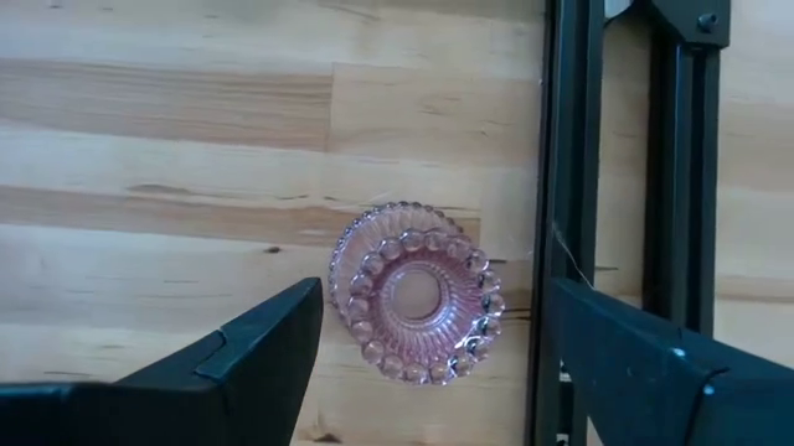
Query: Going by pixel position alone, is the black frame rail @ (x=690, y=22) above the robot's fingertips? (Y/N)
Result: Y
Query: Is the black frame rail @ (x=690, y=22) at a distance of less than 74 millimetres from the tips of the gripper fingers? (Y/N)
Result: N
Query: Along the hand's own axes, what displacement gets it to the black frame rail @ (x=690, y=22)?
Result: right by 116 millimetres; up by 77 millimetres; forward by 101 millimetres
